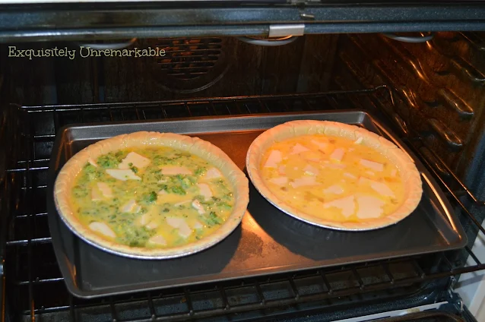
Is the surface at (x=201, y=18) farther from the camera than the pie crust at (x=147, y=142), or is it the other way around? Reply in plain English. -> The pie crust at (x=147, y=142) is the farther one.
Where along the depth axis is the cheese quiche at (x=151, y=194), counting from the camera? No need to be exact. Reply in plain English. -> Close to 103 centimetres.
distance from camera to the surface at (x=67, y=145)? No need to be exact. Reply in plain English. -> The depth is 112 centimetres.
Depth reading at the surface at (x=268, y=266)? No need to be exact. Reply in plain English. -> Maybe 97 centimetres.
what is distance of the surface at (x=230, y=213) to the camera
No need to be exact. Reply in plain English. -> Maybe 102 centimetres.
